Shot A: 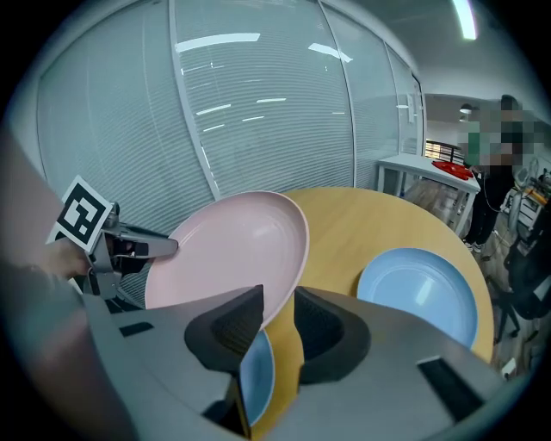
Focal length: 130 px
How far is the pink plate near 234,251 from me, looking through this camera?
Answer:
16.6 cm
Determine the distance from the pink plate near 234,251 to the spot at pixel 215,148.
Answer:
63.7 cm
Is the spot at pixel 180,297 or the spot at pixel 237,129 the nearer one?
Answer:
The spot at pixel 180,297
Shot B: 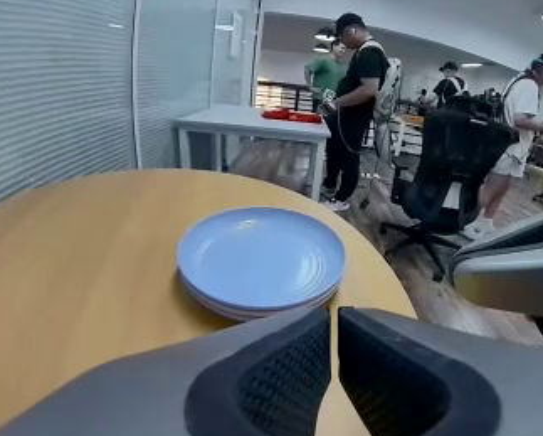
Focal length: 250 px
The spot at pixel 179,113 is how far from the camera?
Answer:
168.3 cm
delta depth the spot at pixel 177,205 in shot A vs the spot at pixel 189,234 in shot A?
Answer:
40.8 cm
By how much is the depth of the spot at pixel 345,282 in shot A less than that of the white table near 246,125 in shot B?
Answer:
134.6 cm
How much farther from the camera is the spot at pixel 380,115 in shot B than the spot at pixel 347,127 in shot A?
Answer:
96.7 cm
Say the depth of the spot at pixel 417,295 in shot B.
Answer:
141.5 cm
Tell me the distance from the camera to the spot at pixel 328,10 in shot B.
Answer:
364.1 cm
